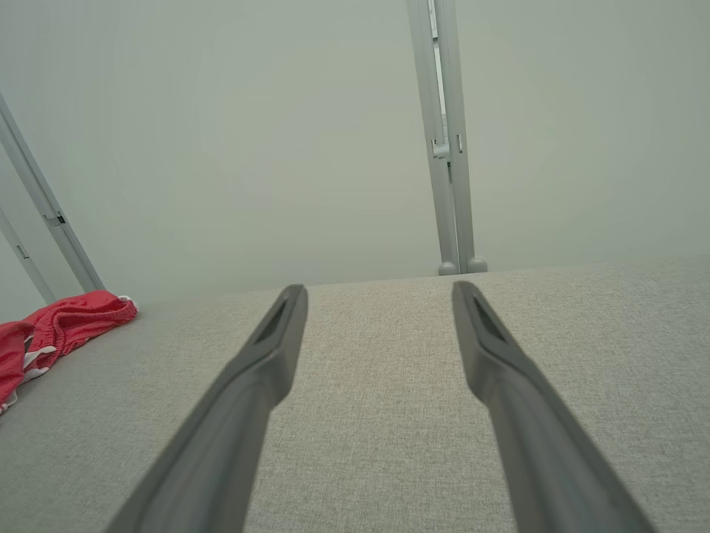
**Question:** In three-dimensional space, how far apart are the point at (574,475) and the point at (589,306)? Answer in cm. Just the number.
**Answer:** 35.6

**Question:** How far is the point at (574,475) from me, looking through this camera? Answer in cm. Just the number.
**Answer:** 5.7

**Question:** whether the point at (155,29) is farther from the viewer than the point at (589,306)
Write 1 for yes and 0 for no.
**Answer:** 1

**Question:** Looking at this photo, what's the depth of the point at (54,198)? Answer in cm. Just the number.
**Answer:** 96.6

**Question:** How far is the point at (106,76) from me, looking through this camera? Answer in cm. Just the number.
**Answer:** 78.6

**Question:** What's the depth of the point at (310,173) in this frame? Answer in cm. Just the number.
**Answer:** 78.1

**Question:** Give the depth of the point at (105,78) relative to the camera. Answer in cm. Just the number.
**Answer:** 78.9

